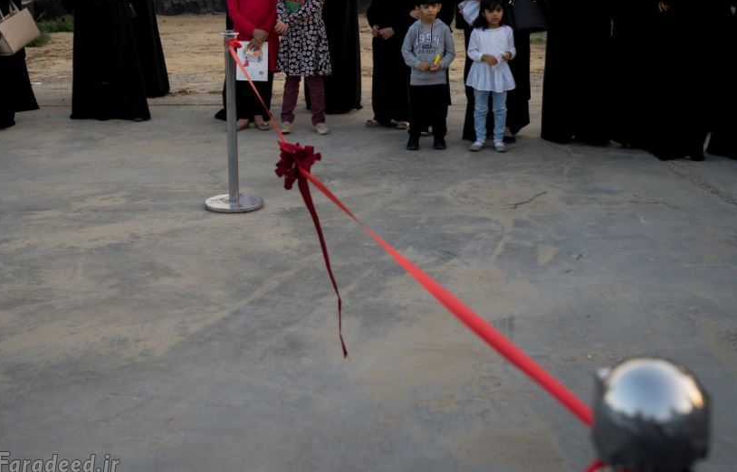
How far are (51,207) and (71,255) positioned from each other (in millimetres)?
994

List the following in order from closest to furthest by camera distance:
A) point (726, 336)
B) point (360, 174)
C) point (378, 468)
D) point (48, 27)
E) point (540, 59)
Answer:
point (378, 468) → point (726, 336) → point (360, 174) → point (540, 59) → point (48, 27)

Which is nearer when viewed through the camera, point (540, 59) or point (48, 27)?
point (540, 59)

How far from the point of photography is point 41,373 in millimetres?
3573

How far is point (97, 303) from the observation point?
4288 mm

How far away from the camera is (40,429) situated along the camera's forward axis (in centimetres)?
315

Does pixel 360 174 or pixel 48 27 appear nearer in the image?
pixel 360 174

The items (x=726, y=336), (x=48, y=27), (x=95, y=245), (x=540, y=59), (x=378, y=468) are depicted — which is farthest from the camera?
(x=48, y=27)

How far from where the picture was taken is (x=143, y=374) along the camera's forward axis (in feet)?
11.7

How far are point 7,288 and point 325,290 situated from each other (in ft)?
4.68

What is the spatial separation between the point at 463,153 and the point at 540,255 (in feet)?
7.89

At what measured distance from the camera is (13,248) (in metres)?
5.06

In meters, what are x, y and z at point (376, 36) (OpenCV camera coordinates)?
(0.06, -1.64, 8.09)

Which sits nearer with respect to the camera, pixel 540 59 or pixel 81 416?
pixel 81 416

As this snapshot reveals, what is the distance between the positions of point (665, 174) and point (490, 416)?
3.74 m

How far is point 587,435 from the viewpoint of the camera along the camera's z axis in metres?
3.13

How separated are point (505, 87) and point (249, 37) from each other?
2.02 metres

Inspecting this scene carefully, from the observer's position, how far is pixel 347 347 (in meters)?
3.78

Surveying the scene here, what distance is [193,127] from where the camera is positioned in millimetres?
8192

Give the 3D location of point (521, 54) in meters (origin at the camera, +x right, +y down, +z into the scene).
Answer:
(1.15, -1.37, 7.44)

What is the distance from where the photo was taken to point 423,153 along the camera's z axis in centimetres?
719

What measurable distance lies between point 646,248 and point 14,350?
118 inches

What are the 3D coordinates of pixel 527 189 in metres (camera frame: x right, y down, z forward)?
(0.99, -0.29, 6.14)
